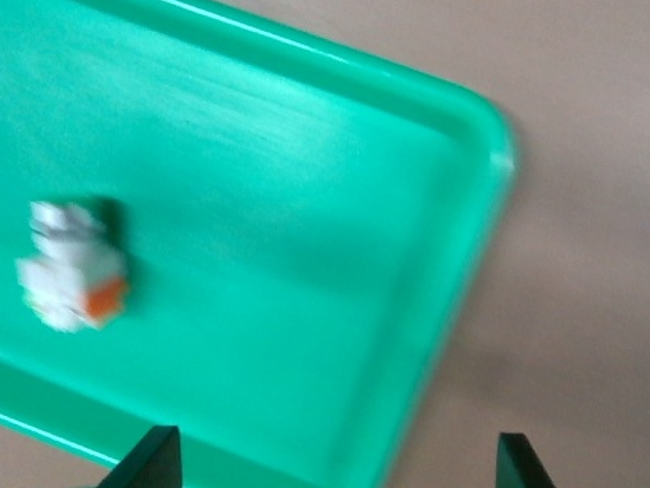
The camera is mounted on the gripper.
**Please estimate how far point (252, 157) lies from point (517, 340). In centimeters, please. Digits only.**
15.9

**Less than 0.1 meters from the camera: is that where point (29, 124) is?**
no

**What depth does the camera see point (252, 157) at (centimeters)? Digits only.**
26.5

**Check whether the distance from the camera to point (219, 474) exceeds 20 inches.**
no

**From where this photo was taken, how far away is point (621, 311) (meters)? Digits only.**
0.247

